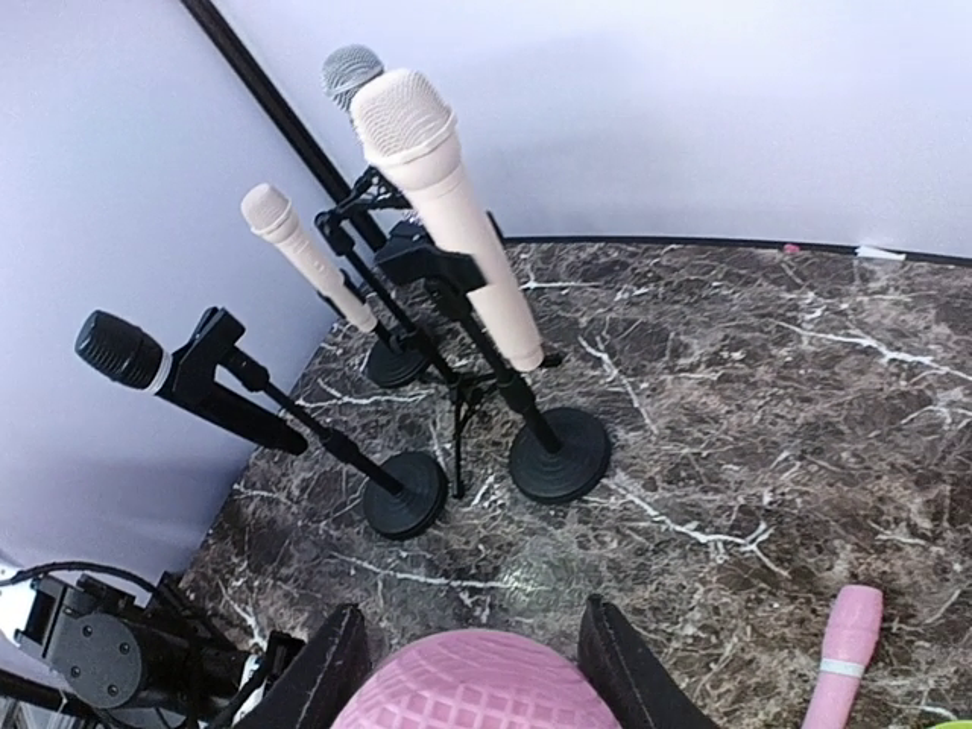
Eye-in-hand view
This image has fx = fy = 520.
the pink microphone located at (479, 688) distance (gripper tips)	2.2 centimetres
